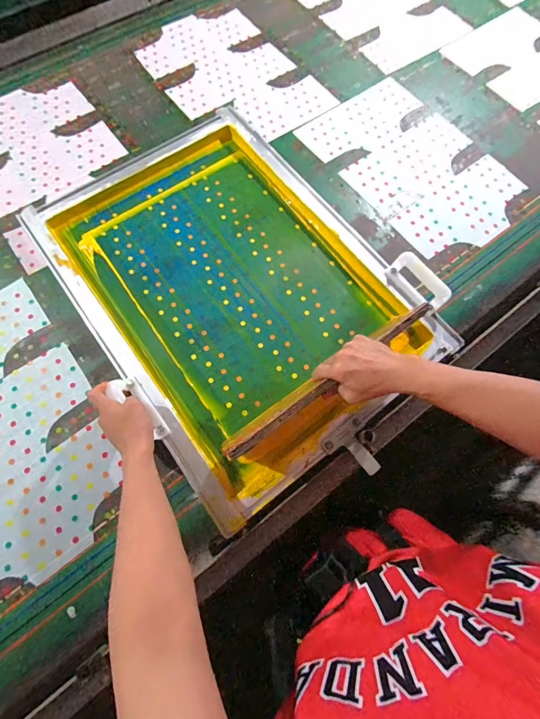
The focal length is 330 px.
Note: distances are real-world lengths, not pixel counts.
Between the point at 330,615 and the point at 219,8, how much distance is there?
1.427 m

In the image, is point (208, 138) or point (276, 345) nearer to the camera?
point (276, 345)

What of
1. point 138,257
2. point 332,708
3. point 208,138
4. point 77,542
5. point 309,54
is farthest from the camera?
point 309,54

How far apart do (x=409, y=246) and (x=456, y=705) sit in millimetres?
684

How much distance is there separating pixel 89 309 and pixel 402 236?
25.61 inches

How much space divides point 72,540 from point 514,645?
56.8 centimetres

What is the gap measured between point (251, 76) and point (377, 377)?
89.9cm

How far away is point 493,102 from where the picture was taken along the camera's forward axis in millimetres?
857

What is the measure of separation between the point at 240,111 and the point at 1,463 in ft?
2.985

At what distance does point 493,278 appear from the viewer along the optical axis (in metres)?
0.672

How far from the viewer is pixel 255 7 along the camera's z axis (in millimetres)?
958

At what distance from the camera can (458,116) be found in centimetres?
83.0

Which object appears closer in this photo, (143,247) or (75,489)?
(75,489)

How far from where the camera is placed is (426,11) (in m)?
0.962

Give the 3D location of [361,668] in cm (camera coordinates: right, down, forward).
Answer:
(8.0, 27.0, 29.3)

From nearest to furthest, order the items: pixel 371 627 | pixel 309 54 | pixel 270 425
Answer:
1. pixel 371 627
2. pixel 270 425
3. pixel 309 54

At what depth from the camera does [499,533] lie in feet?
3.067

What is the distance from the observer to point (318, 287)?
0.670 meters

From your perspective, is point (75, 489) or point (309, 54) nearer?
point (75, 489)

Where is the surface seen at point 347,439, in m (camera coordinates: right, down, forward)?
(0.127, 0.132, 0.551)

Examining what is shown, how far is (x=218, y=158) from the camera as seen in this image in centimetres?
78.3

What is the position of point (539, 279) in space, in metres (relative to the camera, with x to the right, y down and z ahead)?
(0.541, -0.160, 0.671)

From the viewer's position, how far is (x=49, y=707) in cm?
42.9
